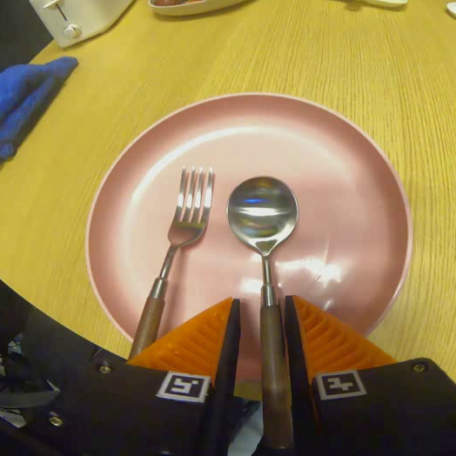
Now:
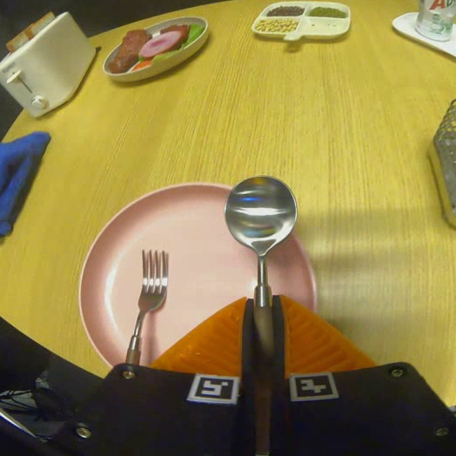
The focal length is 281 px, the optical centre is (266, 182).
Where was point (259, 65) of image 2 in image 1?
[320, 15]
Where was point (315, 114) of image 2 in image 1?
[382, 61]
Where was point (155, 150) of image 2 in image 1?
[205, 73]
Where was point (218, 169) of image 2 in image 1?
[281, 91]
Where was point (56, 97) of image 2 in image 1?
[90, 27]
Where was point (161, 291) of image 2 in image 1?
[200, 220]
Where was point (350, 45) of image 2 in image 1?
[408, 15]
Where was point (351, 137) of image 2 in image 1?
[419, 86]
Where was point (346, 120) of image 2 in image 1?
[413, 72]
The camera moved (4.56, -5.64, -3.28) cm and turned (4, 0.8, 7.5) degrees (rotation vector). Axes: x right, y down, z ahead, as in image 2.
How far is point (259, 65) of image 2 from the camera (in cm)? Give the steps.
Match in image 1: (320, 15)
Lens distortion: too large to triangulate
Depth by eye ≈ 35.9 cm
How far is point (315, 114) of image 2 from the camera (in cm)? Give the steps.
Match in image 1: (382, 61)
Lens distortion: too large to triangulate
Depth by eye ≈ 29.4 cm
